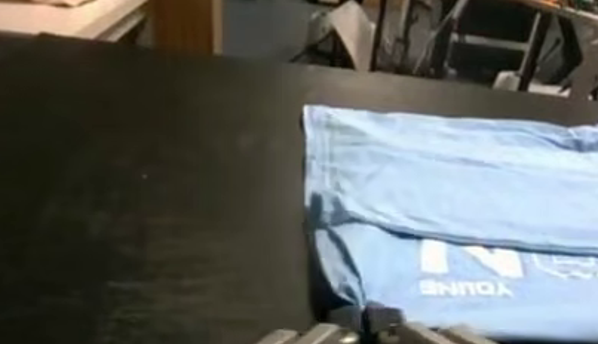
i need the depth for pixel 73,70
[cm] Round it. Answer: around 48 cm
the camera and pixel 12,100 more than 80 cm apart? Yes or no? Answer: no
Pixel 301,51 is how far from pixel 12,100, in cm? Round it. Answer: around 330 cm
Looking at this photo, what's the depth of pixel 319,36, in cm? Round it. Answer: around 360 cm
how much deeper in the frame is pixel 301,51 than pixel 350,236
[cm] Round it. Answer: around 331 cm
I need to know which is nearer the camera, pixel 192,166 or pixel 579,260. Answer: pixel 579,260
